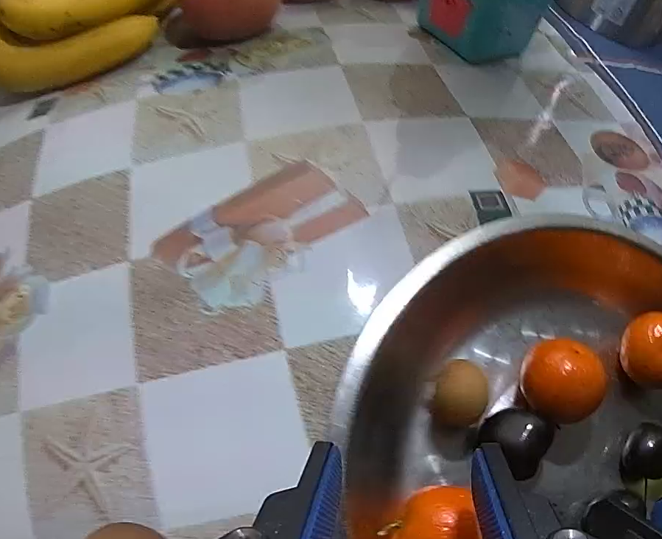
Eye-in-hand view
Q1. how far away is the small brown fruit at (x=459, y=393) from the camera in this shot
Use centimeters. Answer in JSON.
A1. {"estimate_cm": 15.9}

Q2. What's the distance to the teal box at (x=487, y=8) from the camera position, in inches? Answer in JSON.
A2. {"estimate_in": 10.2}

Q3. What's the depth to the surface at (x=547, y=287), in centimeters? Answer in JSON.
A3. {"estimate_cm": 19.8}

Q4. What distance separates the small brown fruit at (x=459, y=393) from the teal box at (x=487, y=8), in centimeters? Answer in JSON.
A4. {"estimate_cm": 25.4}

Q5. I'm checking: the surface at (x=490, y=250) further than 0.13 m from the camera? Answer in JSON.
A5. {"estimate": true}

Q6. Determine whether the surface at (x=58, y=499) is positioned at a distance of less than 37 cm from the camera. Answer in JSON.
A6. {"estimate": true}

